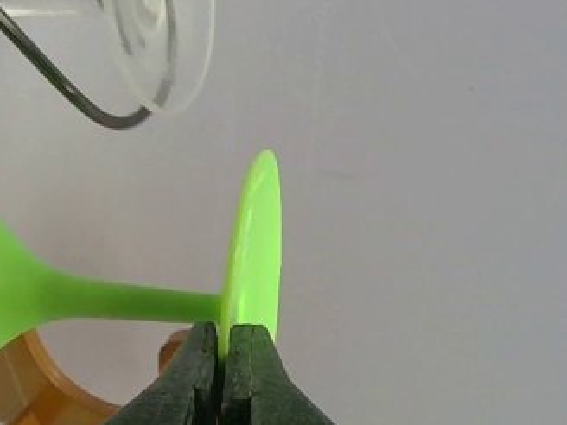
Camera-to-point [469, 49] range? Roughly 0.436 m
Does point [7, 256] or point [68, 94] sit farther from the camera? Point [68, 94]
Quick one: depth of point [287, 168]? Roughly 0.476 m
